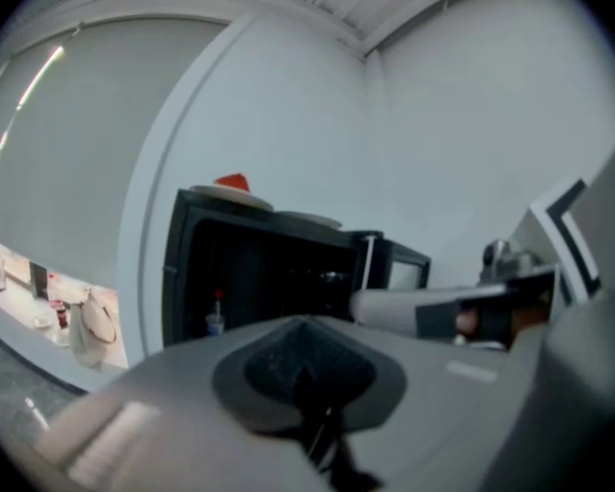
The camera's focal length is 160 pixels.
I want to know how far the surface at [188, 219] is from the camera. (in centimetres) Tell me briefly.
18.5 cm, roughly.

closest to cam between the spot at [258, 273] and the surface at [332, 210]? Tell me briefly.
Closer: the spot at [258, 273]

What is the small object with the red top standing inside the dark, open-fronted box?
It appears to be a small bottle.

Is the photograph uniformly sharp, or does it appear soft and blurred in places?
The photograph appears soft and blurred in places.

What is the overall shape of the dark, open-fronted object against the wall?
It is box-shaped, with a roughly rectangular opening.

